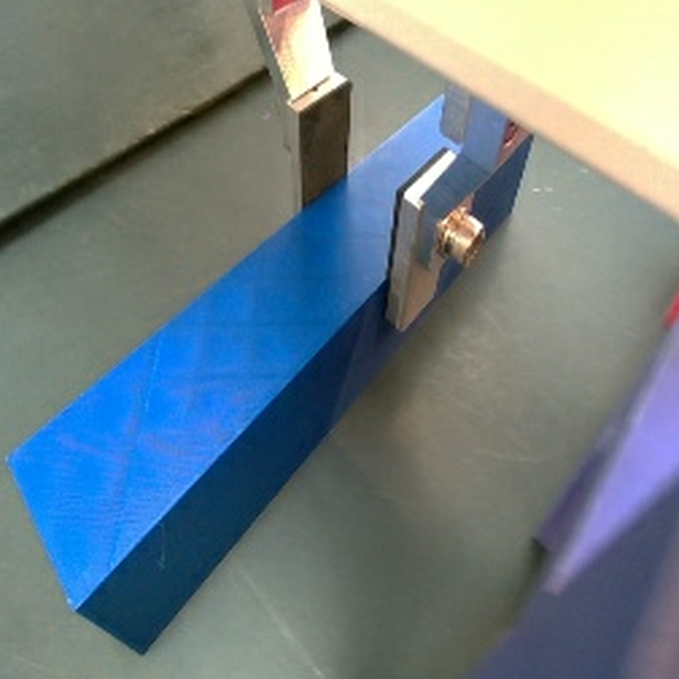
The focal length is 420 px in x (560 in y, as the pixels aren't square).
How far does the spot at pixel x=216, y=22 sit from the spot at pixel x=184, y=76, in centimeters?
3.3

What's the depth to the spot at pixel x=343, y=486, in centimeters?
13.4

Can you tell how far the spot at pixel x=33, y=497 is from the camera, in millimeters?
92

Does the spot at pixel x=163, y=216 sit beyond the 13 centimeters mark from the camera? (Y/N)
Y.

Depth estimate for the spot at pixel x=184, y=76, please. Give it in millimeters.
233

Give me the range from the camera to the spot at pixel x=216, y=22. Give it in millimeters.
242

